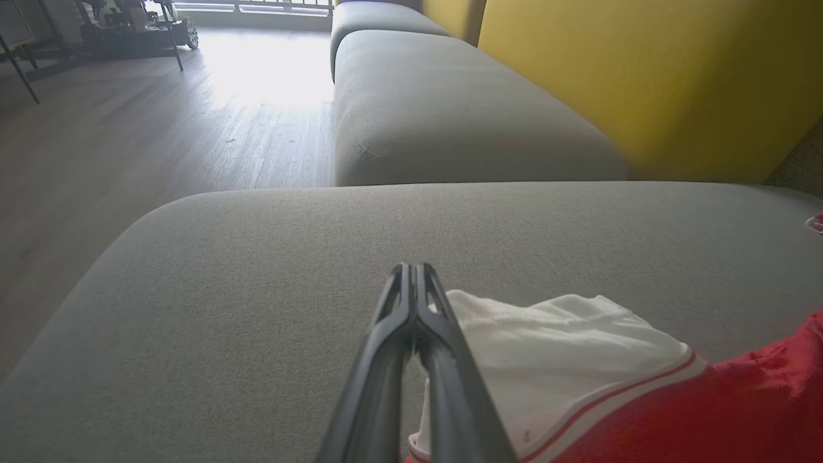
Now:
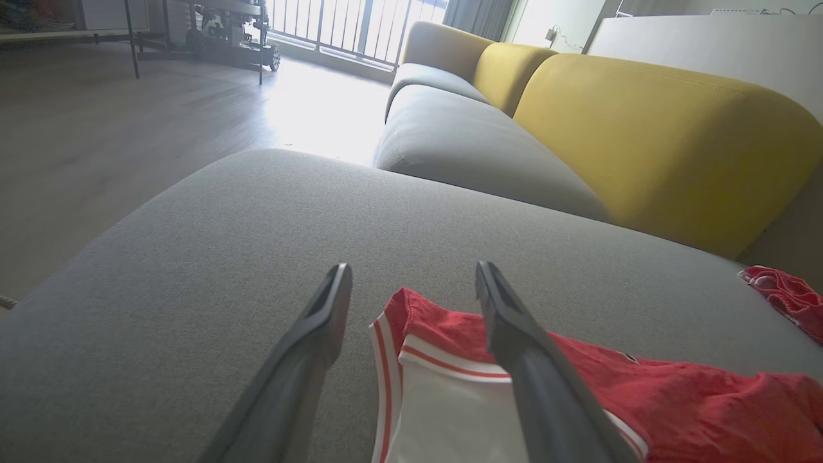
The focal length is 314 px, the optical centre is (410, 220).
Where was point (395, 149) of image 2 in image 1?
[353, 138]
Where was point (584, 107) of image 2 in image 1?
[565, 21]
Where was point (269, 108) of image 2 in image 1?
[198, 98]
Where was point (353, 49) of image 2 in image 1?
[278, 1]
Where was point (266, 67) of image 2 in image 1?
[184, 46]
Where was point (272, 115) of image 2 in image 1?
[204, 107]
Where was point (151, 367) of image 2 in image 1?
out of view
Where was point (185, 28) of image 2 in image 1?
[77, 24]
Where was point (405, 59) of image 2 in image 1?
[338, 0]
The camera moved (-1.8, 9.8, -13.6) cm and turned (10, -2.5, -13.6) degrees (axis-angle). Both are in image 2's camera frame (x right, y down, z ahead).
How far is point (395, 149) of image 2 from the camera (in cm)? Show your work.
Match in image 1: (353, 138)
Lens distortion: small
Corrected for the turn = (353, 138) rotated by (-10, 2.5, 13.6) degrees = (382, 185)
Parallax in y = 185 - 149 = 36 px
Pixels from centre = 185 - 220 = -35 px
Depth = (focal length * move down - pixels from centre * move ahead) / parallax = (314 * 9.8 - (-35) * (-13.6)) / 36 = (3077.2 - 476) / 36 = 2601.2 / 36 = 72.3 cm
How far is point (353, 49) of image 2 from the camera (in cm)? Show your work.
Match in image 1: (278, 1)
Lens distortion: small
Corrected for the turn = (278, 1) rotated by (-10, 2.5, 13.6) degrees = (349, 56)
Parallax in y = 56 - 49 = 7 px, too small to triangulate
Depth ~ 307.5 cm
